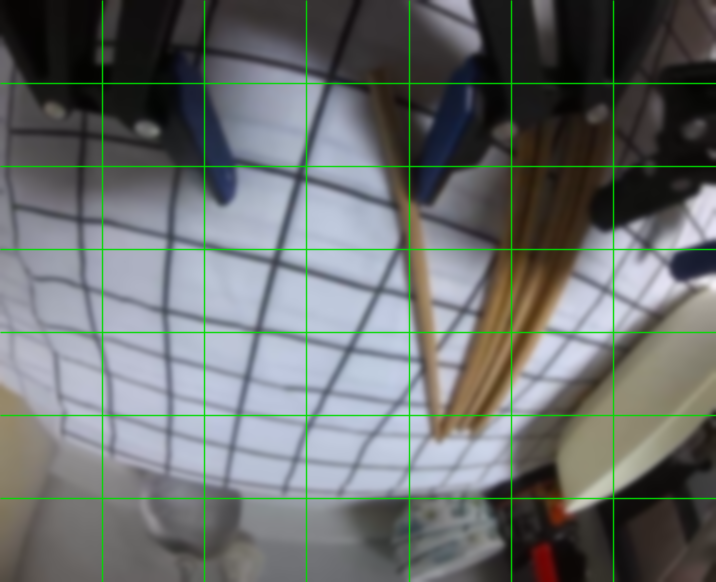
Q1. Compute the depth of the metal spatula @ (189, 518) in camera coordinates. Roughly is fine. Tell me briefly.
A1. Somewhere near 21 centimetres.

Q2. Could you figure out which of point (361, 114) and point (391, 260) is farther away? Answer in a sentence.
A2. Point (391, 260) is the more distant one.

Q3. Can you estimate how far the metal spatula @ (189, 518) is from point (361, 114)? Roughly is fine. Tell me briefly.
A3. Around 31 centimetres, point to point.

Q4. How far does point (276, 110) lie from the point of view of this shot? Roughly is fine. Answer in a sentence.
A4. Its depth is about 10 centimetres.

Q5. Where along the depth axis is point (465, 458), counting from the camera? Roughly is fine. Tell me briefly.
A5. Depth: 26 centimetres.

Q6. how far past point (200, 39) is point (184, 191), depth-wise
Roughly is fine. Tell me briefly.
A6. 3 centimetres, approximately.

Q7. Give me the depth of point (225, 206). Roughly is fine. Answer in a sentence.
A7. The depth is 12 centimetres.

